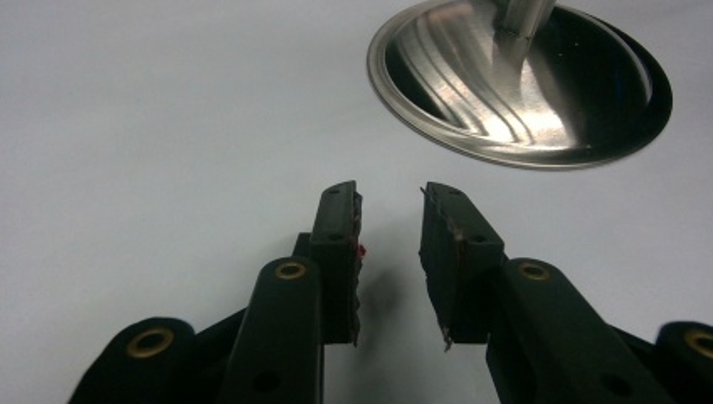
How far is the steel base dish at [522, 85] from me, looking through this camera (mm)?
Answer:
168
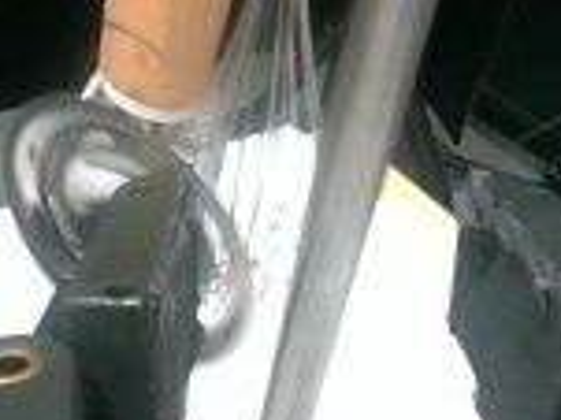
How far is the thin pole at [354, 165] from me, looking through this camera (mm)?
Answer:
191
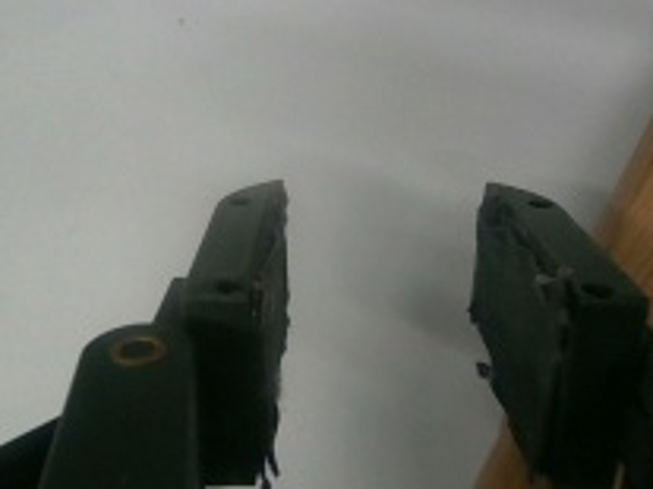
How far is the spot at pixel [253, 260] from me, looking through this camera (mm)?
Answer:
85
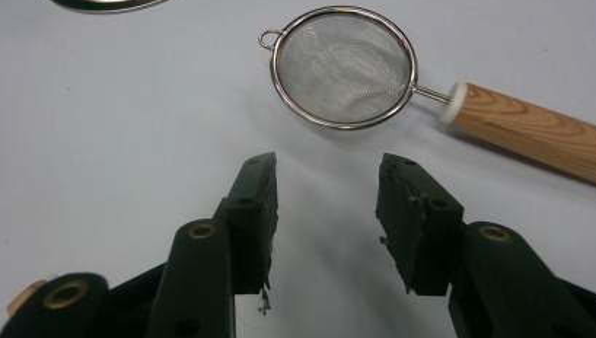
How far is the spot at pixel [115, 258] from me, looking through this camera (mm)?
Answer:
143
